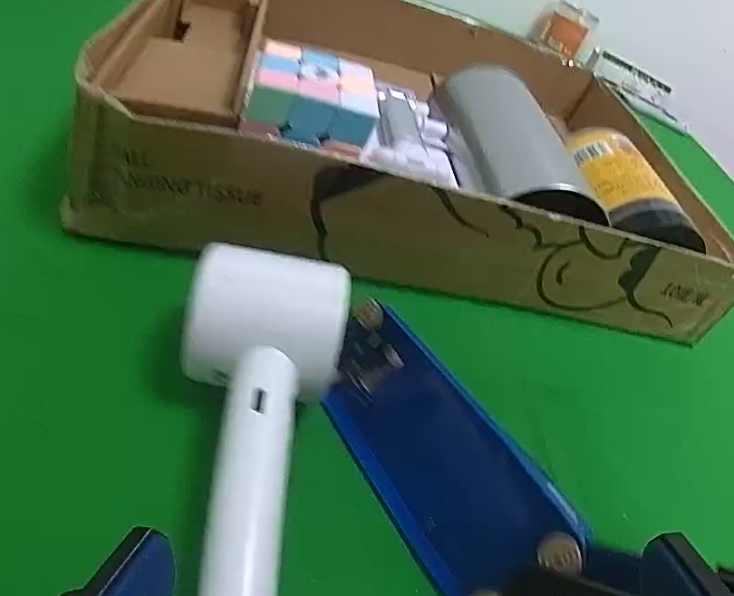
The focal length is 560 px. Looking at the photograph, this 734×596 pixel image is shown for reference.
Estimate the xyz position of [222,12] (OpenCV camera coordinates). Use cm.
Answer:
(-12.4, -24.4, 41.9)

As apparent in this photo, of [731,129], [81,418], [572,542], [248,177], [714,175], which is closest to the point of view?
[572,542]

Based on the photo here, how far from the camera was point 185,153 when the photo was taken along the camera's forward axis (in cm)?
22.9

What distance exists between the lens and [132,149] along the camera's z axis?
0.225 m

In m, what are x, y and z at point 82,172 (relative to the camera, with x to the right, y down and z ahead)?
(-0.135, -0.063, 0.237)

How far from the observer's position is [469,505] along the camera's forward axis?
0.192 meters

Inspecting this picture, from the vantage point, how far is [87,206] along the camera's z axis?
0.247m

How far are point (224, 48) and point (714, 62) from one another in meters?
1.074

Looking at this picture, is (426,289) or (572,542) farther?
(426,289)

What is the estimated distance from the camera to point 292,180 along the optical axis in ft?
0.805

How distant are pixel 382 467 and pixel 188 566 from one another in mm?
86

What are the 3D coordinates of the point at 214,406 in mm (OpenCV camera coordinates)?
(-62, 43, 217)

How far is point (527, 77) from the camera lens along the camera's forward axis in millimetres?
557

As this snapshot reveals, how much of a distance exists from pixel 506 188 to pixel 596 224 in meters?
0.055

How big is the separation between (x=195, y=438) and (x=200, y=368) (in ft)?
0.097

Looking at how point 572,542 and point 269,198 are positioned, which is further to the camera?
point 269,198

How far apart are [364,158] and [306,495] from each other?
0.154 m

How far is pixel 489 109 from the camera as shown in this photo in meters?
0.327

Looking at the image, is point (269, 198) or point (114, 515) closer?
point (114, 515)

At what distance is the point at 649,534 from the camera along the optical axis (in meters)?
0.235

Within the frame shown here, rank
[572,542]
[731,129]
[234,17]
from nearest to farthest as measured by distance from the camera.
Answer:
[572,542], [234,17], [731,129]

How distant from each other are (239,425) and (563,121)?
1.791 feet

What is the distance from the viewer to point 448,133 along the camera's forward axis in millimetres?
335
